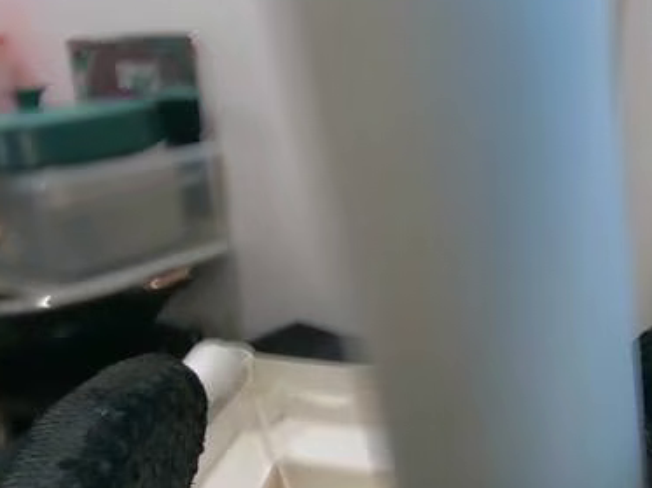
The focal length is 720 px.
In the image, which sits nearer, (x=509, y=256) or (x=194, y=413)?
(x=509, y=256)

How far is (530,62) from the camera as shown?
7.1 cm

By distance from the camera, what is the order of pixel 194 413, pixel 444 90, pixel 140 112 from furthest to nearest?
pixel 140 112 → pixel 194 413 → pixel 444 90

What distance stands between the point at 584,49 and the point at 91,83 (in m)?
0.911

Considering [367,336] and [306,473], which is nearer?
[367,336]

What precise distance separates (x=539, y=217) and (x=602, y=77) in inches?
0.67

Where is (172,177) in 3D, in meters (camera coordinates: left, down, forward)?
(0.180, -0.076, 0.866)

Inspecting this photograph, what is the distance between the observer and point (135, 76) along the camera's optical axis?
872mm

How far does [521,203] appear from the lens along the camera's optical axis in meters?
0.074

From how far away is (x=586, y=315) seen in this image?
79 mm

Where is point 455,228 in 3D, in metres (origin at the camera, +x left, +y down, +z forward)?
(-0.014, -0.002, 0.074)

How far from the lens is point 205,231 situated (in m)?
0.921

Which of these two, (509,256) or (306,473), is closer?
(509,256)

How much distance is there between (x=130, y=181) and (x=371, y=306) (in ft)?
2.541

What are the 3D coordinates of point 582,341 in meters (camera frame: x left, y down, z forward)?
(-0.029, 0.011, 0.079)

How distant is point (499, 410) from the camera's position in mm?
78

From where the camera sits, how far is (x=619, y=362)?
0.269ft

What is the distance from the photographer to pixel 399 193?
0.075m

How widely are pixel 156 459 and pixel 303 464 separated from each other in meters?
0.455

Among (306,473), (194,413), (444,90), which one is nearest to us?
(444,90)

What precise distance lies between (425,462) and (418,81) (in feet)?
0.143

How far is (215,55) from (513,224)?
771mm

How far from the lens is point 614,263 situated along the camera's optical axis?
81 millimetres
